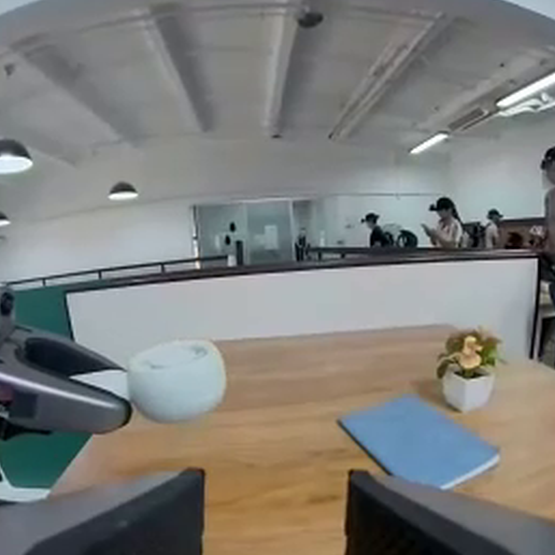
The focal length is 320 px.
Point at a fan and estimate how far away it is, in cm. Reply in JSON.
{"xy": [175, 379], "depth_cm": 21.6}
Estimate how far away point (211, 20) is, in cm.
284.1
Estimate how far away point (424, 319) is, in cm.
114.2
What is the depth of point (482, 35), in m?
2.659
